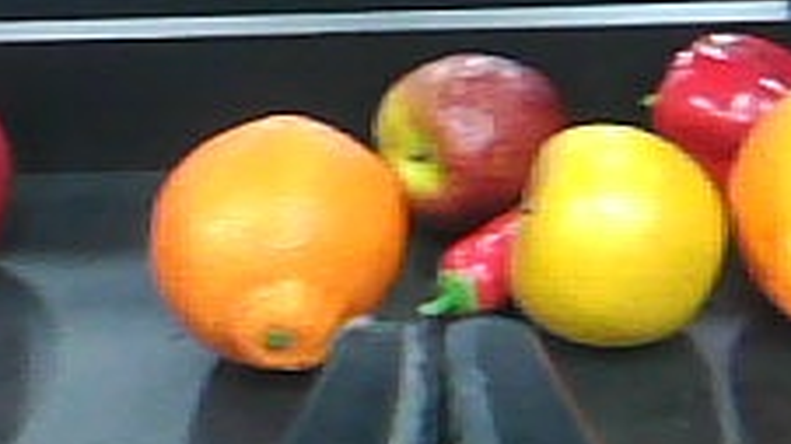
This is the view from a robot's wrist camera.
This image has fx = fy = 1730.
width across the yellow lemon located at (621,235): 74 mm
